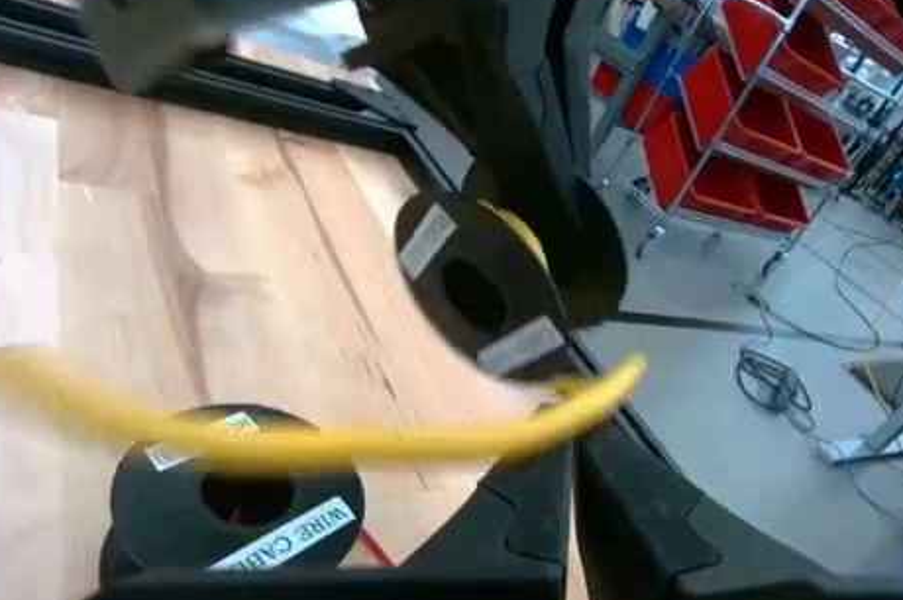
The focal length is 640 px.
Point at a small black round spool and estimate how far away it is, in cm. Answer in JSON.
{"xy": [476, 275], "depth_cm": 17.8}
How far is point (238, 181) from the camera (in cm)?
37.7
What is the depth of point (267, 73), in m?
0.479
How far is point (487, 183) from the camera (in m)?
0.189
